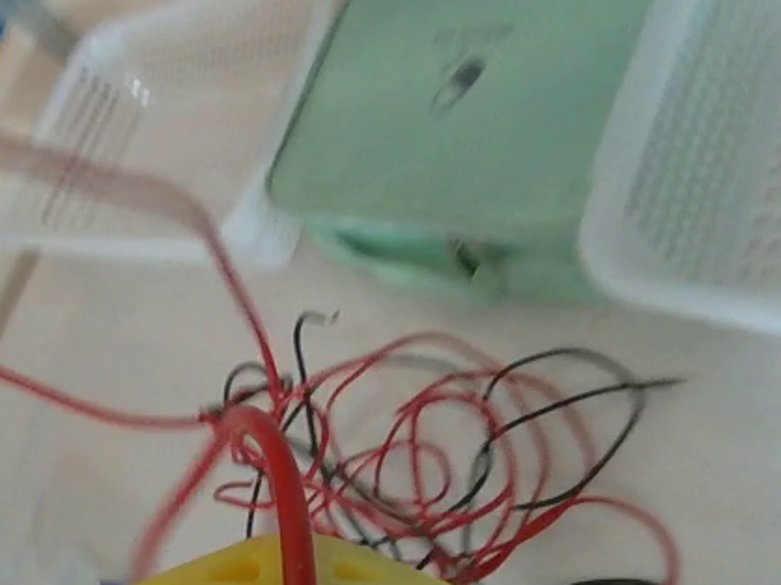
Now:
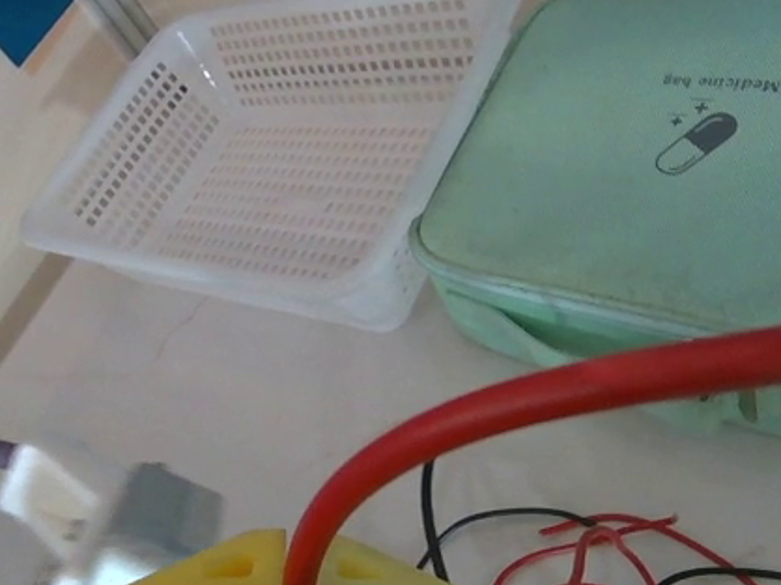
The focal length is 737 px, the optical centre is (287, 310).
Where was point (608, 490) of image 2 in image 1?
[437, 359]
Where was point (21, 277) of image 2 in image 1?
[2, 272]
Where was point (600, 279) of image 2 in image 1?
[392, 199]
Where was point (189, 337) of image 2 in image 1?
[136, 298]
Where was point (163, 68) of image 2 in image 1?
[87, 71]
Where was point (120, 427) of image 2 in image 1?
[90, 379]
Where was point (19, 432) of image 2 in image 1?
[18, 405]
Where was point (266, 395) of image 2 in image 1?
[196, 333]
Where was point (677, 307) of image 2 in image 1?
[439, 211]
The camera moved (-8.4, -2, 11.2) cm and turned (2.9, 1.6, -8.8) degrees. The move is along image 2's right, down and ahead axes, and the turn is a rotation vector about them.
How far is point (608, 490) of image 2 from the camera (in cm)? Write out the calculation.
In image 1: (437, 359)
Lens distortion: small
With the camera's turn undone = (437, 359) rotated by (-2.9, -1.6, 8.8) degrees = (404, 417)
Shift in x = 404 - 608 = -204 px
Pixels from centre = 404 - 287 = 117 px
Depth = (focal length · move right - pixels from centre · move ahead) / shift = (737 · (-8.4) - 117 · 11.2) / (-204) = (-6190.8 - 1310.4) / (-204) = -7501.2 / (-204) = 36.8 cm
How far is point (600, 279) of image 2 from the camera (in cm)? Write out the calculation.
In image 1: (392, 199)
Lens distortion: small
With the camera's turn undone = (392, 199) rotated by (-2.9, -1.6, 8.8) degrees = (383, 253)
Shift in x = 383 - 600 = -217 px
Pixels from centre = 383 - 287 = 96 px
Depth = (focal length · move right - pixels from centre · move ahead) / shift = (737 · (-8.4) - 96 · 11.2) / (-217) = (-6190.8 - 1075.2) / (-217) = -7266 / (-217) = 33.5 cm
